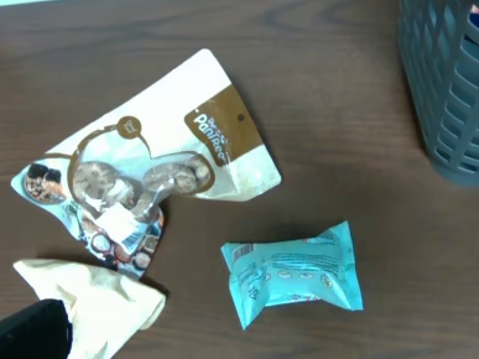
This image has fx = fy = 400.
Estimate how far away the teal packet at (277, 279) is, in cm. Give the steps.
Actual size ≈ 11.0 cm
Edges: (231, 288), (354, 266)
Size in the image = √((354 - 231)² + (288 - 266)²) = 125 px
Distance = focal length × actual size / size in the image = 400 × 11.0 / 125 = 35.2 cm
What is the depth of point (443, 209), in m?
0.394
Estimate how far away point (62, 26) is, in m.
0.629
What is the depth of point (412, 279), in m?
0.368
